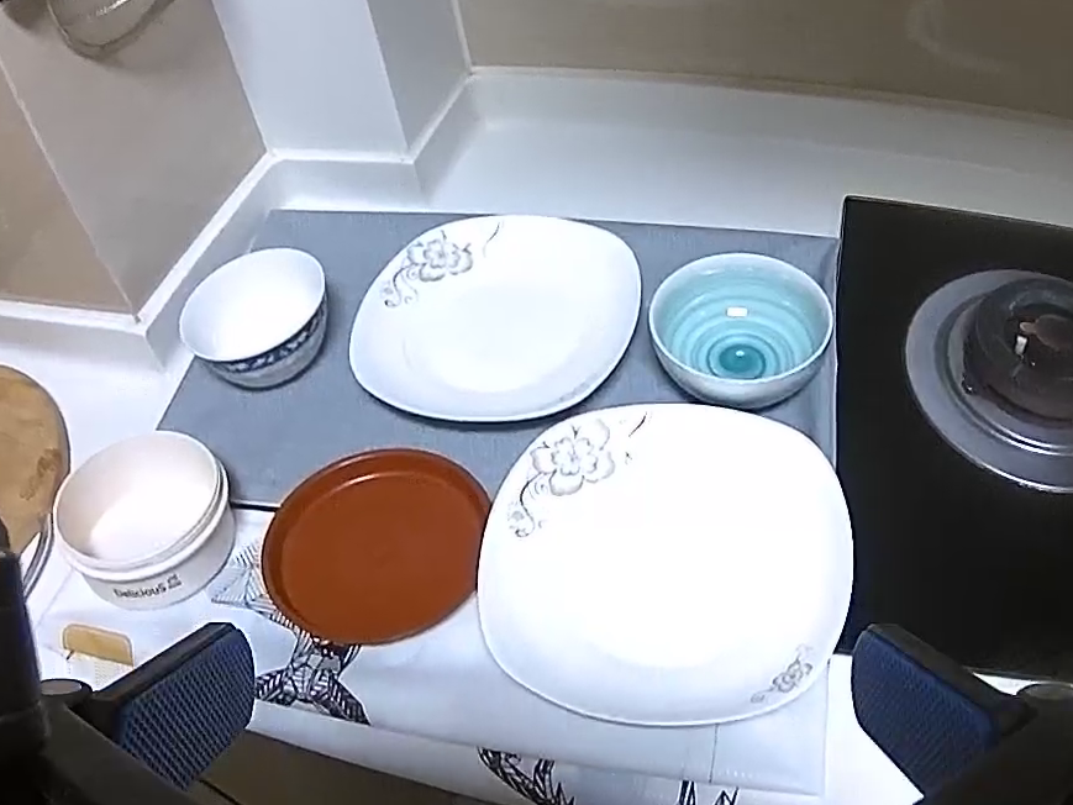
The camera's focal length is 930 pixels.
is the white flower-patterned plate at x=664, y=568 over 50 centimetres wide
no
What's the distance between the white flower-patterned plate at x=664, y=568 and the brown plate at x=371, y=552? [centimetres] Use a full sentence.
The estimated distance from the brown plate at x=371, y=552 to the white flower-patterned plate at x=664, y=568 is 18.3 centimetres.
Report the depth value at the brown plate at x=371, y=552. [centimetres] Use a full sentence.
The range from the camera to the brown plate at x=371, y=552 is 57.0 centimetres.
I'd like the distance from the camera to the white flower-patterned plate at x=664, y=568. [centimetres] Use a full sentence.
In camera coordinates, the white flower-patterned plate at x=664, y=568 has a depth of 54.2 centimetres.
